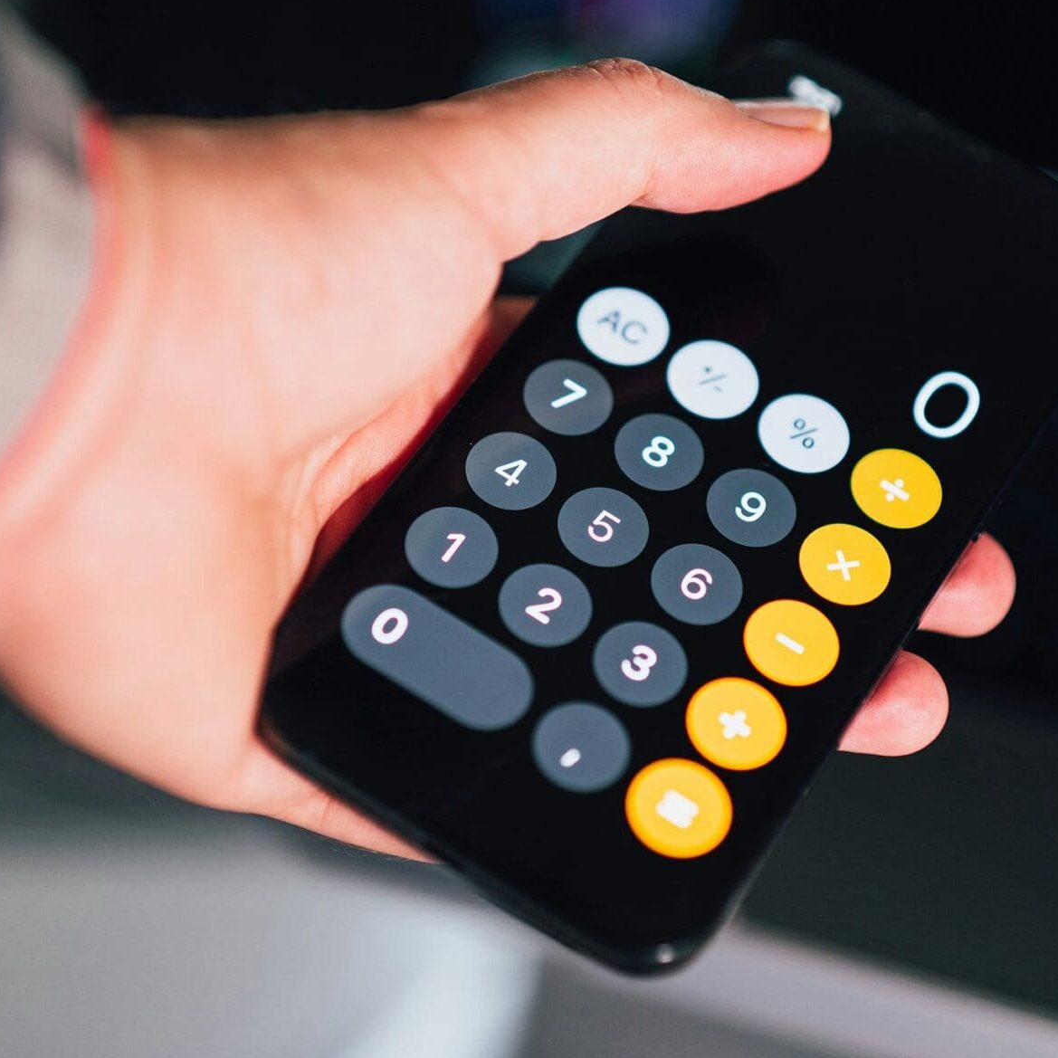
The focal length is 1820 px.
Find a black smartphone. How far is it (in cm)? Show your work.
Pixel: (694, 524)
Edges: (422, 843), (1005, 159)
Apparent span = √((1005 − 422)² + (843 − 159)²) = 899 px
Actual span ≈ 13.3 cm
Distance = focal length × actual span ÷ apparent span = 1820 × 13.3 ÷ 899 = 26.9 cm
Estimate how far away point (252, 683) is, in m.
0.25
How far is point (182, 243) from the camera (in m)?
0.23
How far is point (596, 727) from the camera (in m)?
0.25
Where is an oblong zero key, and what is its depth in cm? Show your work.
Pixel: (437, 657)
Edges: (349, 604), (526, 710)
Apparent span = √((526 − 349)² + (710 − 604)²) = 206 px
Actual span ≈ 2.9 cm
Distance = focal length × actual span ÷ apparent span = 1820 × 2.9 ÷ 206 = 25.6 cm
